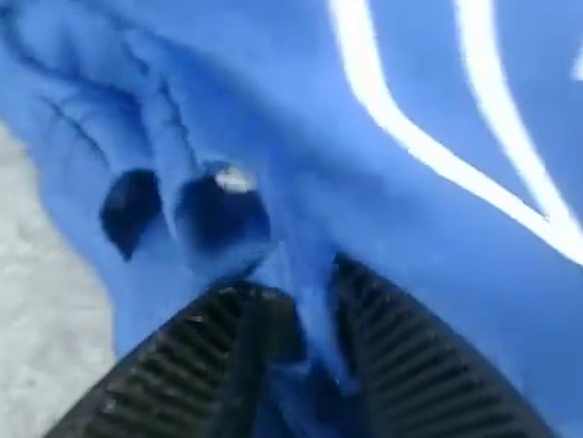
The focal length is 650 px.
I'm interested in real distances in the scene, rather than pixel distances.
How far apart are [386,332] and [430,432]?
2.4 centimetres

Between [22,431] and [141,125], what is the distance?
105mm

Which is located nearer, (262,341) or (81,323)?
(262,341)

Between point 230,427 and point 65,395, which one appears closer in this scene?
point 230,427

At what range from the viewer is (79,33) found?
0.399 ft

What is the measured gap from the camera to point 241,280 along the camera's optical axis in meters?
0.127

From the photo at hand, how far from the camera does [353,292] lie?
0.121 m

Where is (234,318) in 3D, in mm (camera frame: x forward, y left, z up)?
(114, 10, -17)

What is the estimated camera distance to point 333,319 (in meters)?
0.122

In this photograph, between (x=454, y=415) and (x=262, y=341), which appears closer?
(x=454, y=415)

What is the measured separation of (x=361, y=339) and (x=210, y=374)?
2.5cm

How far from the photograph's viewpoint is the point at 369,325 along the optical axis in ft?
0.366

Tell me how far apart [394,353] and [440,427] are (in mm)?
17

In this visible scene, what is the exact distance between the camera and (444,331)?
107 millimetres

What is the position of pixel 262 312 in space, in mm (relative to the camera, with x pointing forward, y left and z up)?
(120, 5, -17)

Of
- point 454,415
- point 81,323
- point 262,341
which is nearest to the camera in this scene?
point 454,415

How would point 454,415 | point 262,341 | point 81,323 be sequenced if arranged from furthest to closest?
1. point 81,323
2. point 262,341
3. point 454,415

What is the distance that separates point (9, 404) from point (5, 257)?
1.91 inches

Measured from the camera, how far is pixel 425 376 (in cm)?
9.7

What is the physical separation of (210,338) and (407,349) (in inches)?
1.26

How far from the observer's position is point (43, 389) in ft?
0.578

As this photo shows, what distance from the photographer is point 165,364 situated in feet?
0.335

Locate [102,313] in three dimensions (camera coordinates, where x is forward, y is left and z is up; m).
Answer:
(0.159, 0.044, -0.022)
